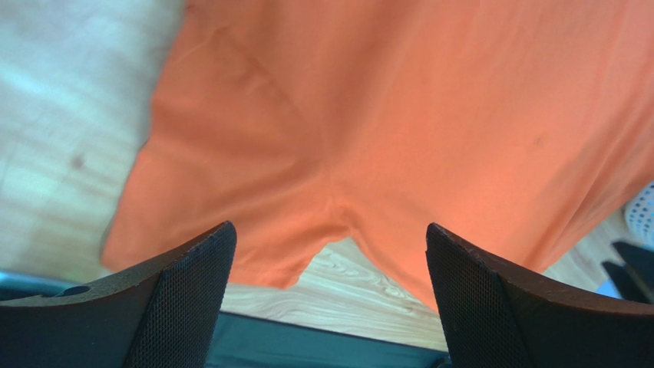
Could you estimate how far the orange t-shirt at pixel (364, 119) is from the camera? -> Its depth is about 10.2 inches.
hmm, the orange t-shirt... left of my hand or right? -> Easy: right.
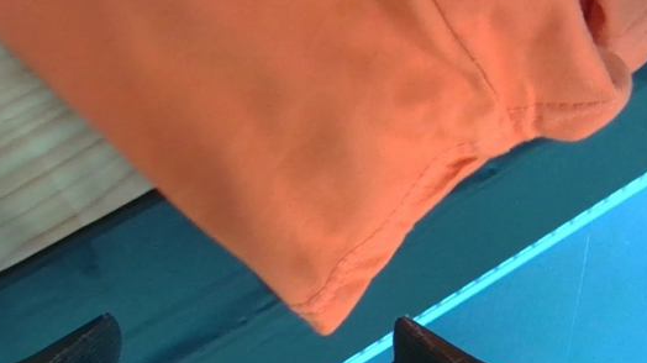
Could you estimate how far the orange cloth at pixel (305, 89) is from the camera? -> Its depth is about 5.7 inches.
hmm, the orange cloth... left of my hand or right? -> Easy: right.
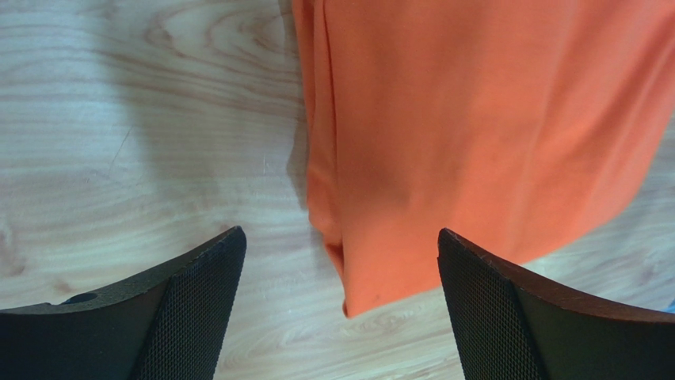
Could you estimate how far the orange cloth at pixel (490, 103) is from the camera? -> Its depth is about 6.5 inches.
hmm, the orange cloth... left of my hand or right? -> Easy: right.
